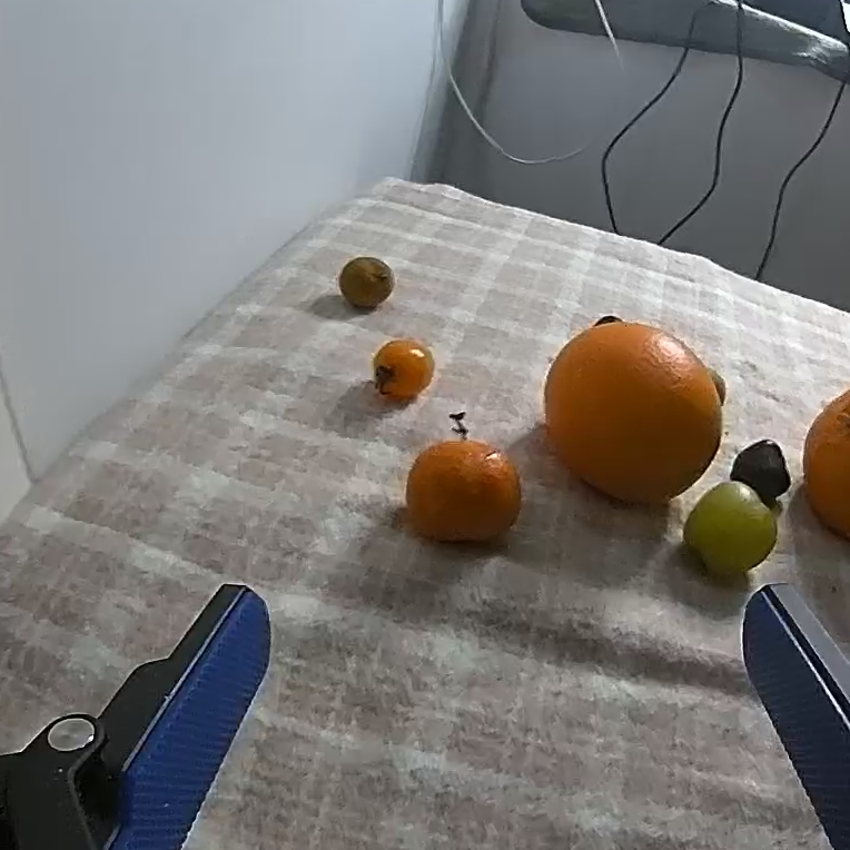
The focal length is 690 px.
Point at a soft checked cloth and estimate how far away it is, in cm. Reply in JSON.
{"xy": [505, 793], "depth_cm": 15.7}
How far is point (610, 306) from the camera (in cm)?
38.7
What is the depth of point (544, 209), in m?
0.741
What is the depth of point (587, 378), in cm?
24.2
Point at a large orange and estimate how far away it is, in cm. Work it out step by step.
Location: (634, 416)
Edge pixels: (557, 357), (708, 464)
Apparent size = √((708 - 557)² + (464 - 357)²) = 185 px
True size ≈ 6.8 cm
Distance = focal length · true size / apparent size = 690 · 6.8 / 185 = 25.4 cm
